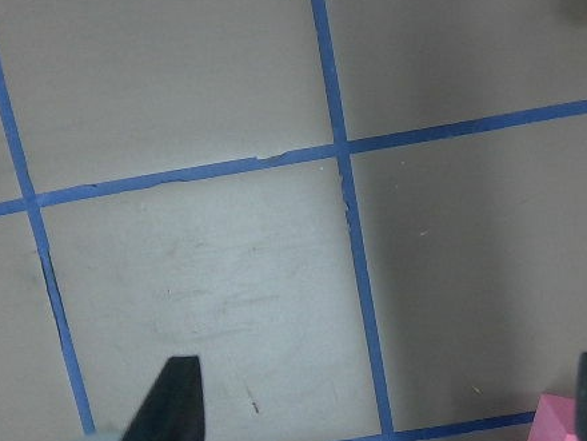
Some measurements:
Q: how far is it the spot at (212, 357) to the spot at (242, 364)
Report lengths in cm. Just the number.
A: 2.4
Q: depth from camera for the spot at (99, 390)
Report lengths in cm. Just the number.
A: 51.2
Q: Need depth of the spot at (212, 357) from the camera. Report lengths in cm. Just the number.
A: 49.8
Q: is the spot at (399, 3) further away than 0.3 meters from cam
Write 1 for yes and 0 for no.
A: 1
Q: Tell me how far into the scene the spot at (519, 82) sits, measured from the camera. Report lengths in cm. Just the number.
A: 43.6
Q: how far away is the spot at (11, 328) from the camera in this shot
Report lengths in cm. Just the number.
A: 50.7
